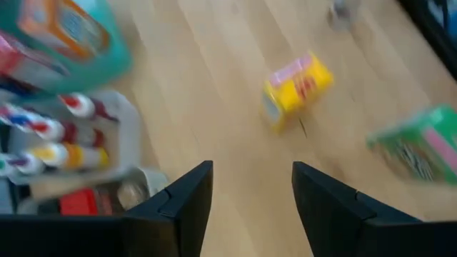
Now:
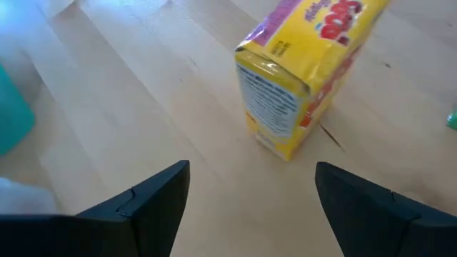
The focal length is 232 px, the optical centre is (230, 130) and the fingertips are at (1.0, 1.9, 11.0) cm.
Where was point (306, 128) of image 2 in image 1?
[287, 121]
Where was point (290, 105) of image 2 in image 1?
[277, 113]
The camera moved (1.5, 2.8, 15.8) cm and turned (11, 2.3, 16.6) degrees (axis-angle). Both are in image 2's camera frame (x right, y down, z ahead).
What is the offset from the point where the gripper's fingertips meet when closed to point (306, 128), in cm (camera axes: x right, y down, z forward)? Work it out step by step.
Same point in image 1: (287, 121)
Lens distortion: small
Without the rotation = (287, 121) rotated by (-11, -2.3, -16.6) degrees = (279, 150)
Parallax in x = 279 - 306 = -27 px
Pixels from centre = 279 - 230 = 49 px
Depth = (focal length * move right - pixels from centre * move ahead) / parallax = (232 * 1.5 - 49 * 15.8) / (-27) = (348 - 774.2) / (-27) = -426.2 / (-27) = 15.8 cm
Right of the camera = (x - centre x) * depth / focal length = (306 - 230) * 15.8 / 232 = 5.2 cm
Down from the camera = (y - centre y) * depth / focal length = (128 - 130) * 15.8 / 232 = -0.1 cm
From the fingertips = (right, down, depth) - fingertips = (5.2, -0.1, 15.8) - (1.0, 1.9, 11.0) = (4.2, -2.0, 4.8) cm
Between the fingers? no
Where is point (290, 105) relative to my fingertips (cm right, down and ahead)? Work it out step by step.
Same point in image 1: (277, 113)
Lens distortion: too large to triangulate
Estimated depth: about 10.6 cm
Right of the camera = (x - centre x) * depth / focal length = (290 - 230) * 10.6 / 232 = 2.7 cm
Down from the camera = (y - centre y) * depth / focal length = (105 - 130) * 10.6 / 232 = -1.1 cm
From the fingertips = (right, down, depth) - fingertips = (2.7, -1.1, 10.6) - (1.0, 1.9, 11.0) = (1.7, -3.0, -0.4) cm
Between the fingers? no
